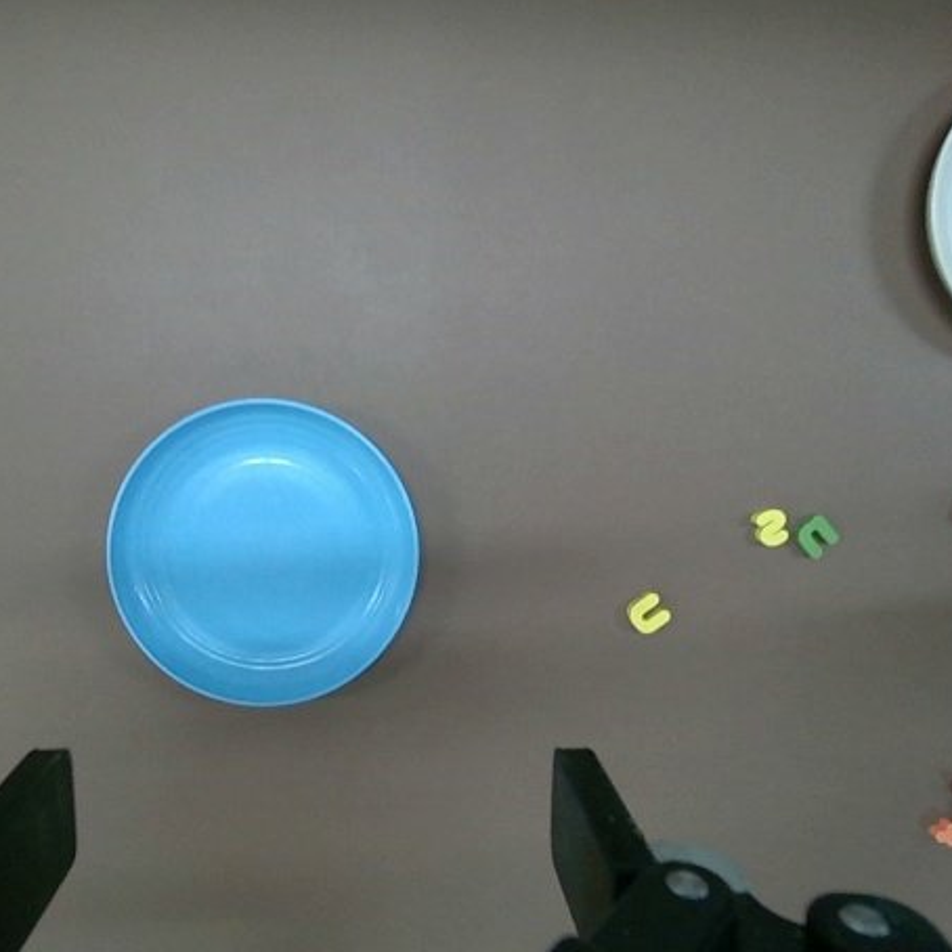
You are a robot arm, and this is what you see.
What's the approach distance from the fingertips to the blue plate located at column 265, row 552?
36.6cm
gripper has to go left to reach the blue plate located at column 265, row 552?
yep
